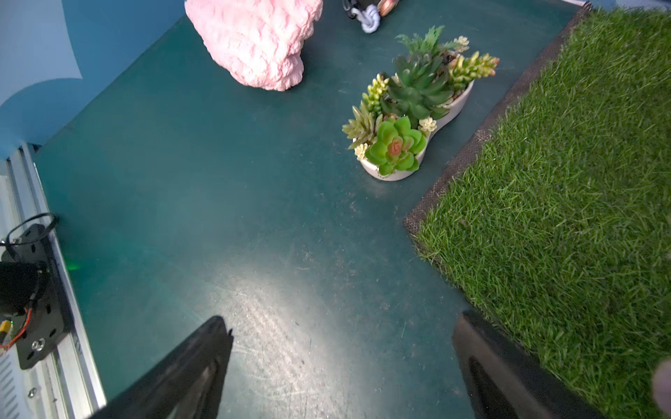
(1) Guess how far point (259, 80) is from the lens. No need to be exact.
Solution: 13 in
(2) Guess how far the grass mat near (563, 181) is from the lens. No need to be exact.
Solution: 9 in
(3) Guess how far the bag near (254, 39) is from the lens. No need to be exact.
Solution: 12 in
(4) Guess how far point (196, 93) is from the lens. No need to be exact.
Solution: 16 in
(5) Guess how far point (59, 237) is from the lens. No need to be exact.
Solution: 15 in
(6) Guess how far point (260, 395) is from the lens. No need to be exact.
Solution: 9 in
